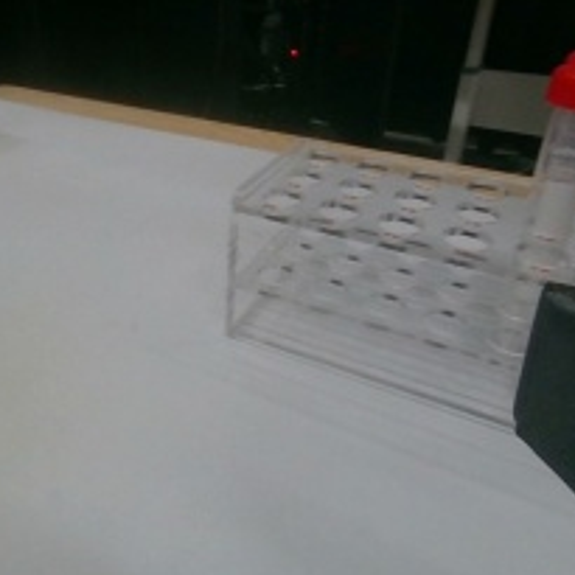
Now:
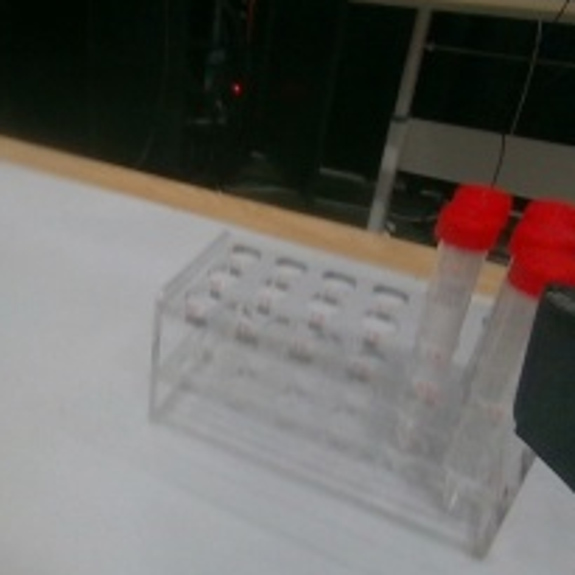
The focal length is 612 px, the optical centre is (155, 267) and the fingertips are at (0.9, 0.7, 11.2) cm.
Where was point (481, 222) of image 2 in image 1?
out of view
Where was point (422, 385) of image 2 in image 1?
[535, 269]
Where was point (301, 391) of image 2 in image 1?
[393, 293]
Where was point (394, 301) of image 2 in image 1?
[490, 195]
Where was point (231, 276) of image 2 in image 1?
[310, 178]
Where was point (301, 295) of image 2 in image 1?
[388, 193]
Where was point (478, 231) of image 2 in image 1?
out of view
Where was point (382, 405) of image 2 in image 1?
[487, 296]
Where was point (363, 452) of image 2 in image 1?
[465, 353]
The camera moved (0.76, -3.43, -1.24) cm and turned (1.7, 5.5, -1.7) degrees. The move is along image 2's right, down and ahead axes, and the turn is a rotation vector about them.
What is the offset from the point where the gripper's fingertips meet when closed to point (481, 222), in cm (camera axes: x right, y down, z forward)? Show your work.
Same point in image 1: out of view, so can't triangulate
Depth by eye ≈ 22.0 cm
Right of the camera = (x - centre x) * depth / focal length = (481 - 155) * 22.0 / 612 = 11.7 cm
Down from the camera = (y - centre y) * depth / focal length = (222 - 267) * 22.0 / 612 = -1.6 cm
From the fingertips = (right, down, depth) - fingertips = (11.7, -1.6, 22.0) - (0.9, 0.7, 11.2) = (10.8, -2.3, 10.8) cm
Would closing now pinch that exact spot? no
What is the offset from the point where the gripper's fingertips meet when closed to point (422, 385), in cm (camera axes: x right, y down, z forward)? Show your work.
Same point in image 1: (535, 269)
Lens distortion: small
Without the rotation = (535, 269) rotated by (-1.7, -5.5, 1.7) degrees = (458, 296)
Disparity in y = 296 - 385 = -89 px
Pixels from centre = 296 - 267 = 29 px
Depth = (focal length * move down - pixels from centre * move ahead) / disparity = (612 * (-3.43) - 29 * (-1.24)) / (-89) = (-2099.16 - (-35.96)) / (-89) = -2063.2 / (-89) = 23.2 cm
Right of the camera = (x - centre x) * depth / focal length = (422 - 155) * 23.2 / 612 = 10.1 cm
Down from the camera = (y - centre y) * depth / focal length = (385 - 267) * 23.2 / 612 = 4.5 cm
From the fingertips = (right, down, depth) - fingertips = (10.1, 4.5, 23.2) - (0.9, 0.7, 11.2) = (9.2, 3.8, 12.0) cm
Would closing now pinch that exact spot? no
